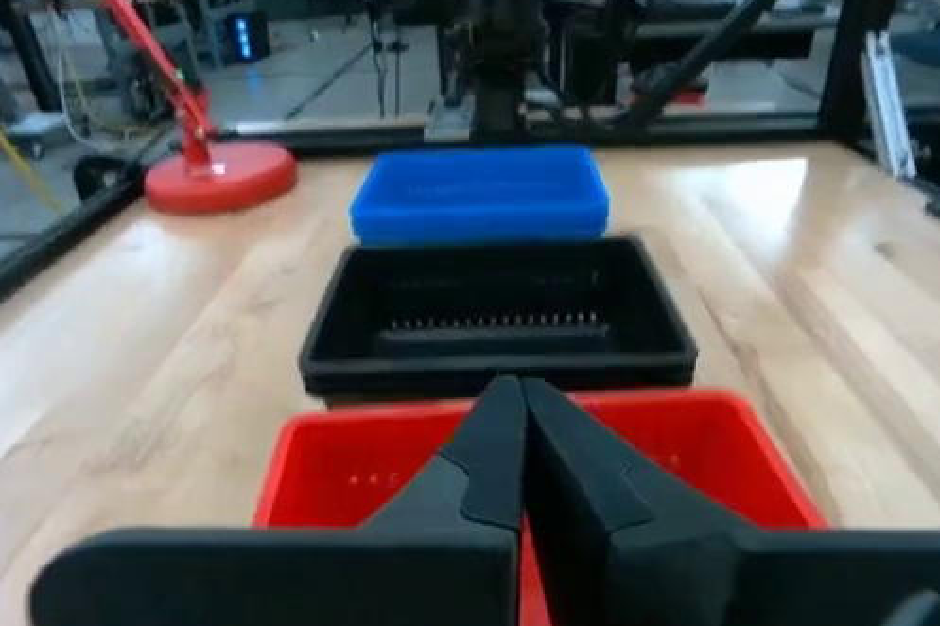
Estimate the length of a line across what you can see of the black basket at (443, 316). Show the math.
True size ≈ 15.5 cm
Edges: (310, 327), (673, 308)
Size in the image = √((673 − 310)² + (327 − 308)²) = 363 px
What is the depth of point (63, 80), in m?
3.869
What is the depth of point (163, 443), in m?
0.303
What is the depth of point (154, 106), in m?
4.387
